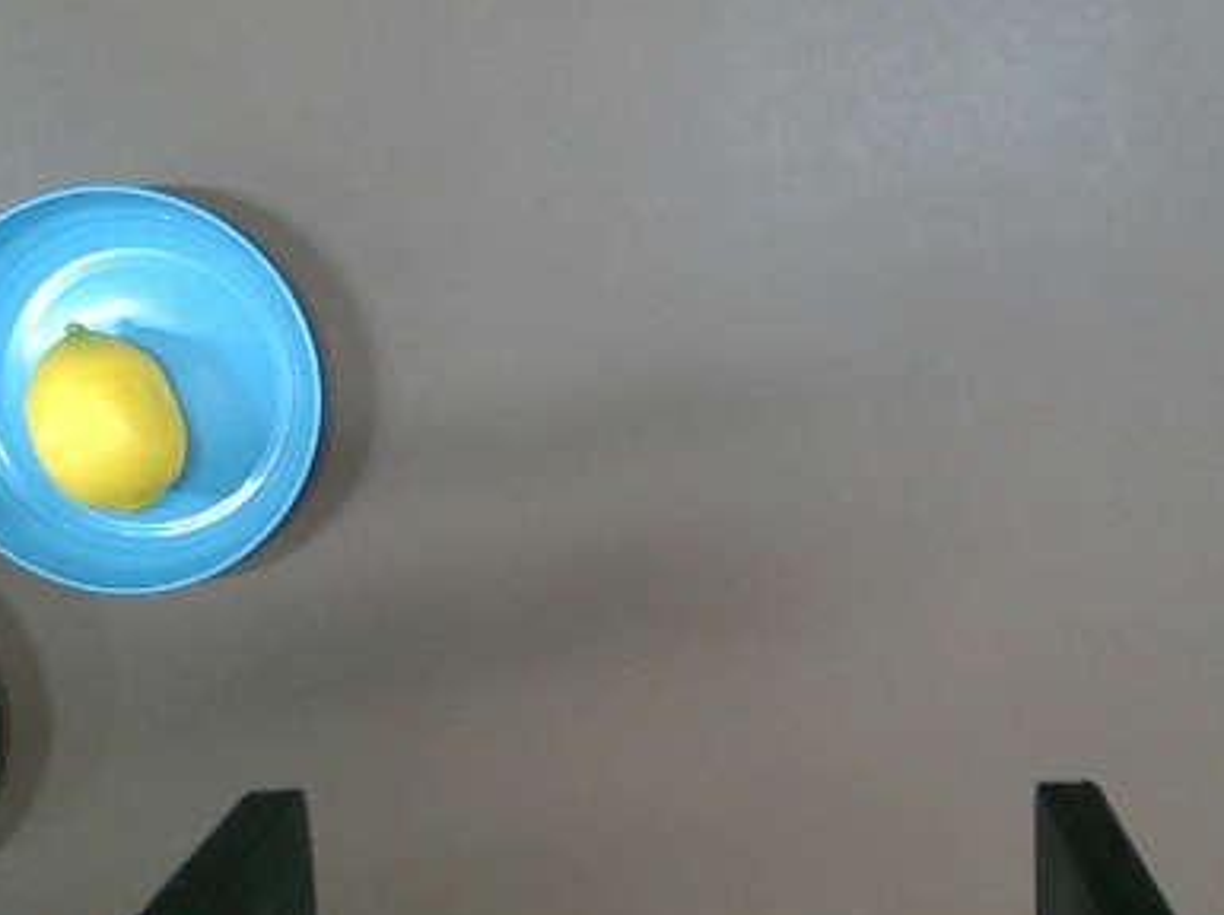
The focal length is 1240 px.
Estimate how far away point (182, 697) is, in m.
0.628
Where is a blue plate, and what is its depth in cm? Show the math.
Pixel: (125, 262)
Endpoints: (117, 189), (117, 592)
Apparent span = 592 − 189 = 403 px
Actual span ≈ 19.6 cm
Depth = focal length × actual span / apparent span = 1240 × 19.6 / 403 = 60.3 cm
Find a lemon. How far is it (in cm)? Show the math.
Pixel: (103, 414)
Endpoints: (28, 385), (182, 462)
Apparent span = √((182 − 28)² + (462 − 385)²) = 172 px
Actual span ≈ 7.4 cm
Depth = focal length × actual span / apparent span = 1240 × 7.4 / 172 = 53.3 cm
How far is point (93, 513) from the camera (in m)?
0.607
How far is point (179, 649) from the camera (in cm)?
62.6
